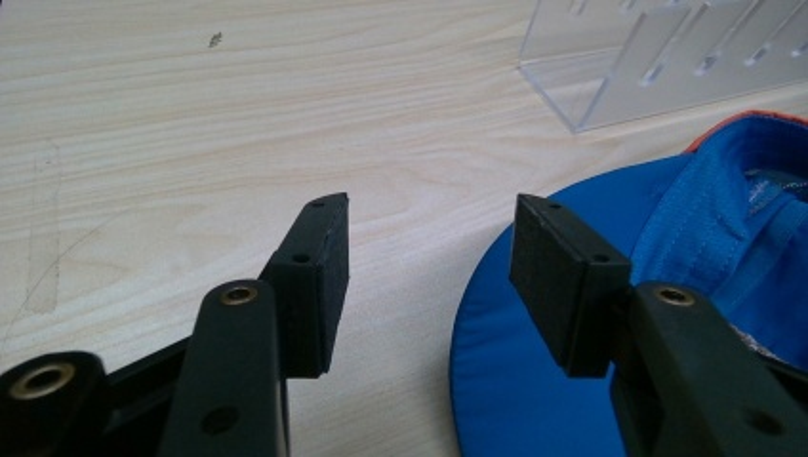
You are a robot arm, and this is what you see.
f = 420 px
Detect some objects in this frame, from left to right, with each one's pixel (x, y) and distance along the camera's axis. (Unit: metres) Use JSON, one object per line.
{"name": "clear acrylic rack", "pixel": [599, 63], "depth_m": 0.263}
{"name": "blue cap", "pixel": [725, 218], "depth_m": 0.148}

